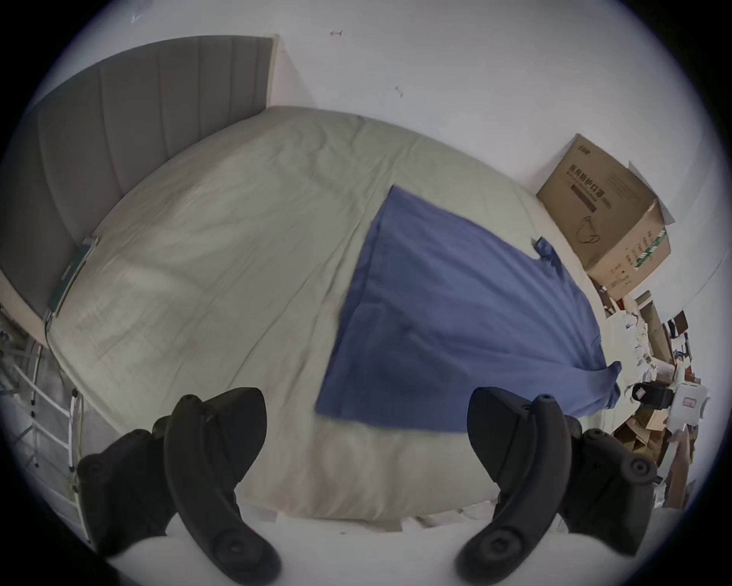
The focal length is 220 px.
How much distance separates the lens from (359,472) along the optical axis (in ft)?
0.477

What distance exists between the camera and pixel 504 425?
6.1cm

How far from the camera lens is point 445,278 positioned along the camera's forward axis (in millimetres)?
299

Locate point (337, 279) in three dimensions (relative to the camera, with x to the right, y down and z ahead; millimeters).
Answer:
(-33, -18, 253)

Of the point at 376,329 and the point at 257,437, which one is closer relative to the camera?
the point at 257,437

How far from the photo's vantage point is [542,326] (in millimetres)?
313

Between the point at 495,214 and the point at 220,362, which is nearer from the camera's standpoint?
the point at 220,362

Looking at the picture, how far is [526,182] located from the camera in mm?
894

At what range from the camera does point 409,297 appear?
262mm

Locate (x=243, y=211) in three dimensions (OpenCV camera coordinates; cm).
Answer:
(-18.5, -12.5, 27.9)

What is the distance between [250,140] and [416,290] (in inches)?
22.30

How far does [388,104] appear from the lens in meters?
0.721

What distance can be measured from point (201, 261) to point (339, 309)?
186 millimetres

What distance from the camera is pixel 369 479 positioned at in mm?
143

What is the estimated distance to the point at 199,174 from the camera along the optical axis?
31.2 centimetres

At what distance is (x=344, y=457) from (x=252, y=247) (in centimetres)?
25.4

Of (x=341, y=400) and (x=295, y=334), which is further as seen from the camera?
(x=295, y=334)

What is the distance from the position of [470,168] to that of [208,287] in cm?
89.6

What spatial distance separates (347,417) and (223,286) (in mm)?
189

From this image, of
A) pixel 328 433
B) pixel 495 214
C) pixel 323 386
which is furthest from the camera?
pixel 495 214

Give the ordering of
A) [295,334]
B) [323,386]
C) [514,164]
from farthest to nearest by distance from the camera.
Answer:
[514,164], [295,334], [323,386]

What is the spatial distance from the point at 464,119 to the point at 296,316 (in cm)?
109.7

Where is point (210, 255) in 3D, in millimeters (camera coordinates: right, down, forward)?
(-197, -49, 227)
